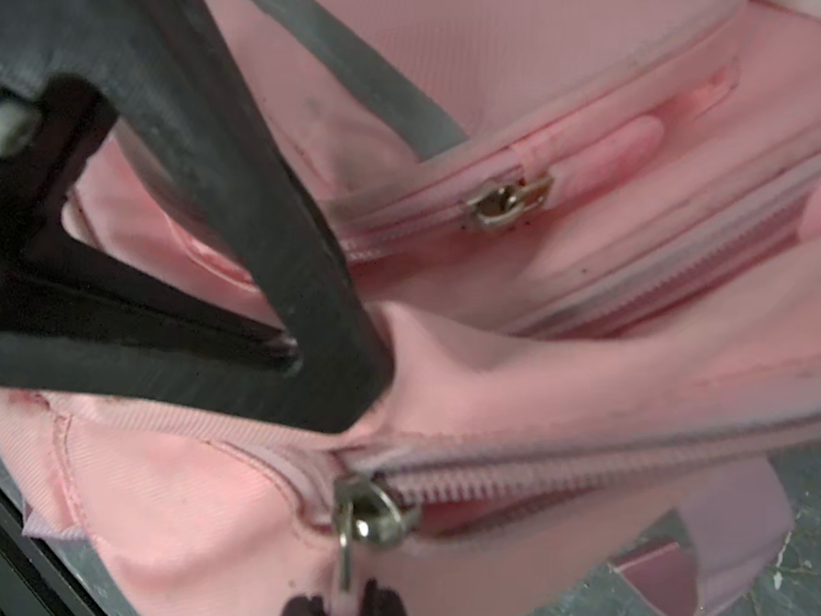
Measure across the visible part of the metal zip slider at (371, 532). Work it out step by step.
Actual size ≈ 1.0 cm
Edges: (337, 532), (409, 532)
Apparent size = 409 - 337 = 72 px
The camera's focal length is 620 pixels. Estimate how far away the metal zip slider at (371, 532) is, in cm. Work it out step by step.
Distance from the camera = focal length · actual size / apparent size = 620 · 1.0 / 72 = 8.6 cm
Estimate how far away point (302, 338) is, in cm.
9.3
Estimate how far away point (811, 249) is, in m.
0.089
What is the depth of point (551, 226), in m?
0.120
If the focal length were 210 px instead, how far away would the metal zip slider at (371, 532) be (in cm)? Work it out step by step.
Distance from the camera = focal length · actual size / apparent size = 210 · 1.0 / 72 = 2.9 cm
